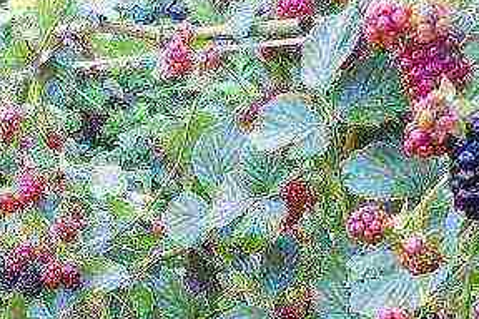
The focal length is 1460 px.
The cluster of berries near (418,44) — depth? [centimeters] Round it.
=> 37 cm
